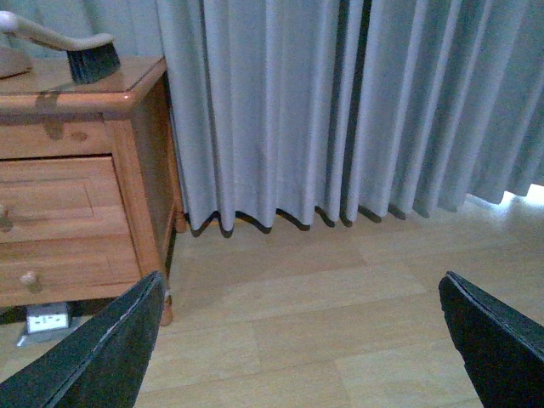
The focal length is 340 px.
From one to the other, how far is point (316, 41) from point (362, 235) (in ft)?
1.963

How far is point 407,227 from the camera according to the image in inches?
44.56

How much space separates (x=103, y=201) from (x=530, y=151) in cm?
119.6

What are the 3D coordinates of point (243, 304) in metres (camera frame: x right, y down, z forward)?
(-0.073, 0.244, 0.854)

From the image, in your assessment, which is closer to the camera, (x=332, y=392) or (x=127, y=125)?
(x=127, y=125)

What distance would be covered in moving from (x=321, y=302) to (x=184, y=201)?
48.4 centimetres

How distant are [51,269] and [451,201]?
1.121 metres

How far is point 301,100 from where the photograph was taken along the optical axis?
0.879 metres

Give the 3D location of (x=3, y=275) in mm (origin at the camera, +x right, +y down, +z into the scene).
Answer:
(-497, 126, 620)

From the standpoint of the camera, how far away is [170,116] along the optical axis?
0.898 m

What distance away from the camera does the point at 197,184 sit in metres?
0.934

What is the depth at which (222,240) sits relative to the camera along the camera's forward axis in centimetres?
106.8

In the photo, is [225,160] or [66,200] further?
[225,160]

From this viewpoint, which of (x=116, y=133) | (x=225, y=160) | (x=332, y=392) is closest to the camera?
(x=116, y=133)

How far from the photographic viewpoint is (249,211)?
1017mm

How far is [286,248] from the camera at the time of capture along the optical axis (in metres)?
1.042

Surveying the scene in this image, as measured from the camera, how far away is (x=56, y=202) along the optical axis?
22.31 inches

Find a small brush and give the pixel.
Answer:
(72, 46)
